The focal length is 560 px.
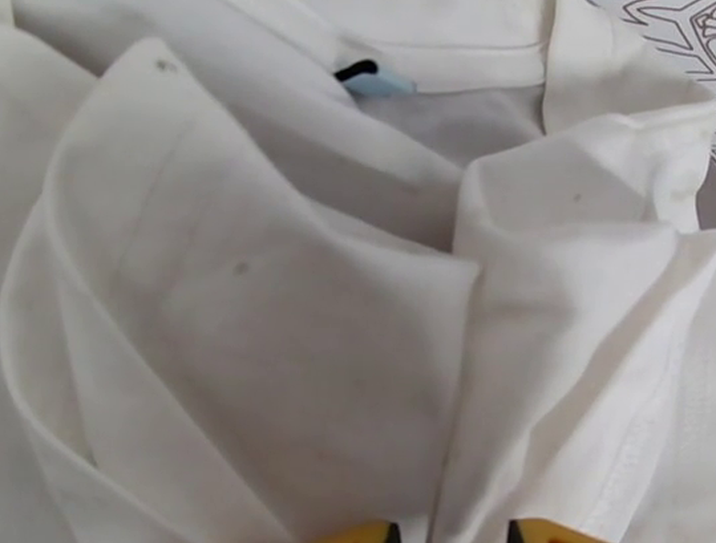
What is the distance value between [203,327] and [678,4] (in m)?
0.18

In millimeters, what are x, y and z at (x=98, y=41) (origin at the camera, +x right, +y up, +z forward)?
(-47, 40, 84)

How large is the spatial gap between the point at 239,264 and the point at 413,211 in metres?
0.05

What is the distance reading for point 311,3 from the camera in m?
0.11

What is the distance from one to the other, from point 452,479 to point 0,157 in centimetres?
9.5

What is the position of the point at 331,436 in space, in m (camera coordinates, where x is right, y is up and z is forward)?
(-0.005, -0.027, 0.090)

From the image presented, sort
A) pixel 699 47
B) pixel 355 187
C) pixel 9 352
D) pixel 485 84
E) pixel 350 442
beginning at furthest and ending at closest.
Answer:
pixel 699 47 → pixel 485 84 → pixel 355 187 → pixel 350 442 → pixel 9 352

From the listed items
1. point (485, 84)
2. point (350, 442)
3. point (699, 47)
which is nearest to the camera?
point (350, 442)

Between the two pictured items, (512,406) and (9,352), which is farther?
(512,406)

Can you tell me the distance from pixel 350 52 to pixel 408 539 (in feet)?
0.33

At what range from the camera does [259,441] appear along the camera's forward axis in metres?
0.09

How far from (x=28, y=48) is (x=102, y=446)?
0.07 metres

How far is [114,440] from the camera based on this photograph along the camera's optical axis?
0.245 ft

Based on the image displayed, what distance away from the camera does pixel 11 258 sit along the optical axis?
0.236ft

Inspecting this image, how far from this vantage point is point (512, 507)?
93 millimetres

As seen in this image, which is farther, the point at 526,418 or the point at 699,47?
the point at 699,47

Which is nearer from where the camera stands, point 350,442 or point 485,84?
point 350,442

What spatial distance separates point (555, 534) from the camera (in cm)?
7.7

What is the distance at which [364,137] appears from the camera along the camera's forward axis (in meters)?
0.11

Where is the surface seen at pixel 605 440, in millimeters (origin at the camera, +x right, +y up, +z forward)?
(48, -33, 99)

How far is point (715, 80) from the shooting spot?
194mm

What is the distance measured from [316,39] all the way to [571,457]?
9.9 cm

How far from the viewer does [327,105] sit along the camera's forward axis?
11.0 cm
